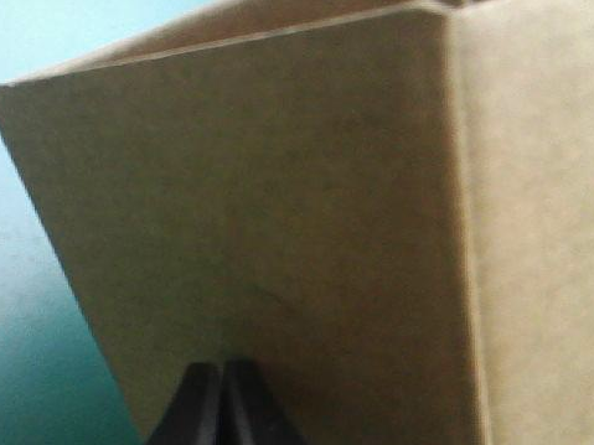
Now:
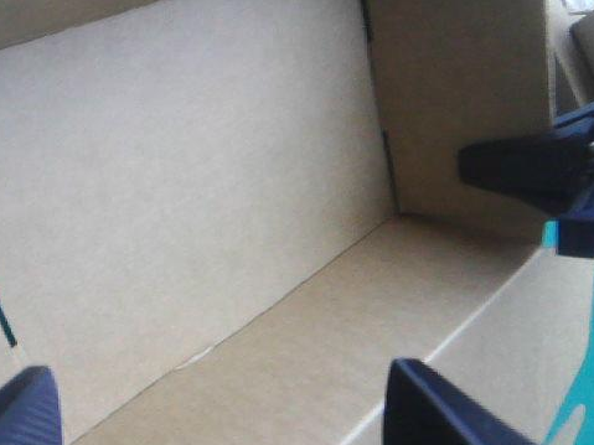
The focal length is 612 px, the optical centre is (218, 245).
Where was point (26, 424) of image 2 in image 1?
on the gripper
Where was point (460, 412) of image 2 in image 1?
on the gripper
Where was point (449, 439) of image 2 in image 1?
on the gripper
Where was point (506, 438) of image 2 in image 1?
on the gripper
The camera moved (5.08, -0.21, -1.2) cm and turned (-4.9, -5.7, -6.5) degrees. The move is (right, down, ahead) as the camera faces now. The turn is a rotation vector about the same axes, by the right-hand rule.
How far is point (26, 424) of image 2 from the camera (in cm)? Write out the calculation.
Same point in image 1: it moves with the camera, so can't triangulate
Estimated depth ~ 9.9 cm
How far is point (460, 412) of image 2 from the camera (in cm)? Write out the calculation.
Same point in image 1: it moves with the camera, so can't triangulate
Estimated depth ~ 9.4 cm
